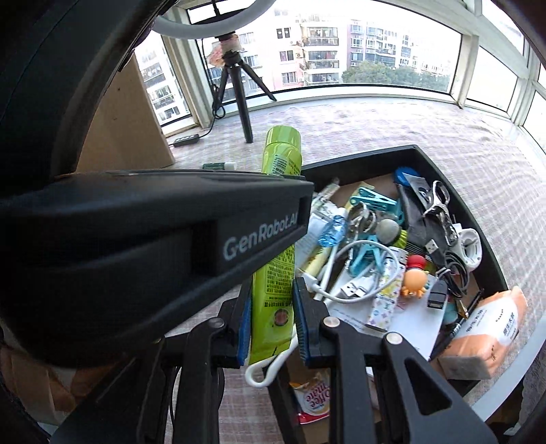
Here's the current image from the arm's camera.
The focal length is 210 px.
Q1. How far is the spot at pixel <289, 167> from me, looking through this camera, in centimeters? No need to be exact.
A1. 13 centimeters

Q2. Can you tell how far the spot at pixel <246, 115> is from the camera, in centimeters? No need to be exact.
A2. 36 centimeters

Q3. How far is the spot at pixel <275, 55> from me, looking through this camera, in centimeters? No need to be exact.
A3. 38 centimeters

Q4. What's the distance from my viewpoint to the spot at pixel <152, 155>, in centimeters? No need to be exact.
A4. 37 centimeters

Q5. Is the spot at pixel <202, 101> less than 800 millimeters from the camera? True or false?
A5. true

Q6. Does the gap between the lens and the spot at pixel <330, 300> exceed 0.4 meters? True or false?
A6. false

